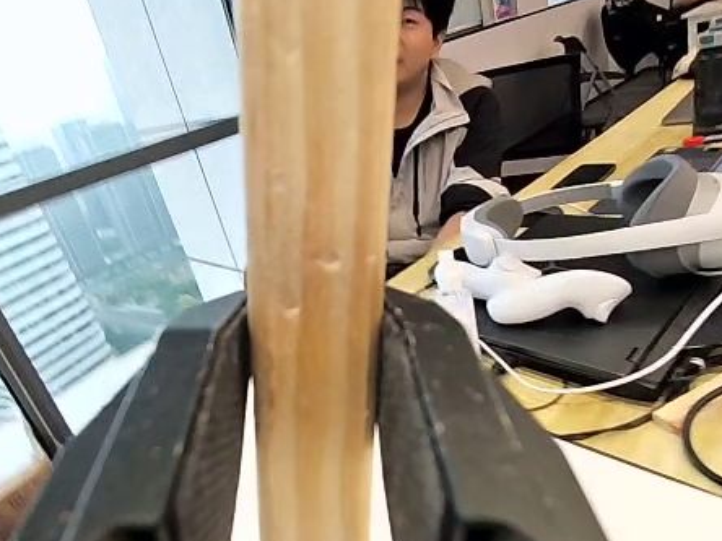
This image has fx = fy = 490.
The spot at pixel (356, 190) further away than the spot at pixel (459, 197)?
=> no
Find the depth of the spot at pixel (436, 390). Reply in plain English.
=> Looks like 6.7 cm.
Tell me the distance from the viewpoint to the spot at pixel (353, 400). Reply in plain English.
=> Its depth is about 8.7 cm.
